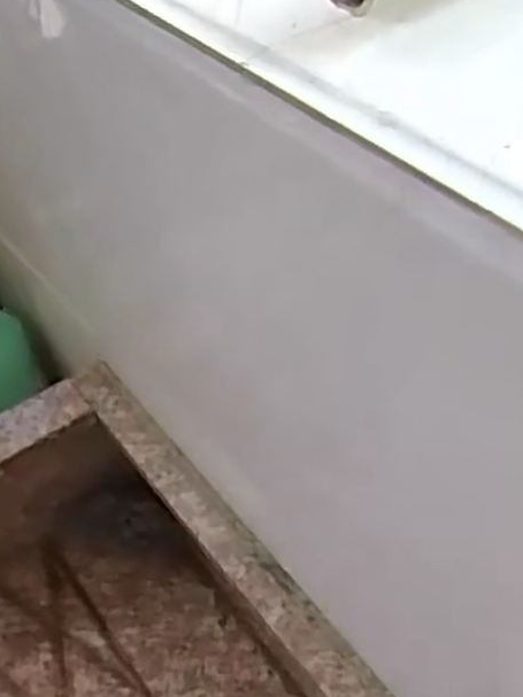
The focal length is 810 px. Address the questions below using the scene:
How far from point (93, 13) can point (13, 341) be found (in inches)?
17.97

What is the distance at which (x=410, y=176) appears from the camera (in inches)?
7.03

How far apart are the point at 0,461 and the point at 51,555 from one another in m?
0.099

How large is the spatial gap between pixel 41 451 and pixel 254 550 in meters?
0.182

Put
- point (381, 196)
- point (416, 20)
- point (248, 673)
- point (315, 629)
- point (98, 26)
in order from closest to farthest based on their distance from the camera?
point (381, 196)
point (416, 20)
point (98, 26)
point (315, 629)
point (248, 673)

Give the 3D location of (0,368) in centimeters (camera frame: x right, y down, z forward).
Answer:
(-21.7, 1.7, 70.8)

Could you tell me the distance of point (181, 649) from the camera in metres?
0.547

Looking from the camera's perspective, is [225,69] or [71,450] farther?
[71,450]

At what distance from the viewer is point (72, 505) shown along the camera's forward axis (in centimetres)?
58.6

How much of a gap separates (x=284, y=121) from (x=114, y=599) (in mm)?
443

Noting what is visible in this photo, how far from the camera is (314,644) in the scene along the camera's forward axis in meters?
0.414

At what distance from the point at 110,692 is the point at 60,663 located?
0.042 meters

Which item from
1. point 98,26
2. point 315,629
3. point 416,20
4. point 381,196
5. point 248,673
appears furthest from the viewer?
point 248,673

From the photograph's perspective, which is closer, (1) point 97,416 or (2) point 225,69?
(2) point 225,69

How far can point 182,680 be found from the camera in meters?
0.530

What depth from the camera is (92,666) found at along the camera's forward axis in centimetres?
54.0

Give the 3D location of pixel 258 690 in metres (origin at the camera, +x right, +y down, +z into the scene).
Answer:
(-0.002, 0.222, 0.523)

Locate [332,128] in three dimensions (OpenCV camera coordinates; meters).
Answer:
(0.017, -0.053, 0.195)

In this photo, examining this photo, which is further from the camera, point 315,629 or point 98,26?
point 315,629

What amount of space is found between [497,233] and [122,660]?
46.5cm

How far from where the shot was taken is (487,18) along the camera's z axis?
228 mm

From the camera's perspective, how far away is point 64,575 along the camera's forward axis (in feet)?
1.921

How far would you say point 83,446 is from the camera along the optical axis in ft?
1.884
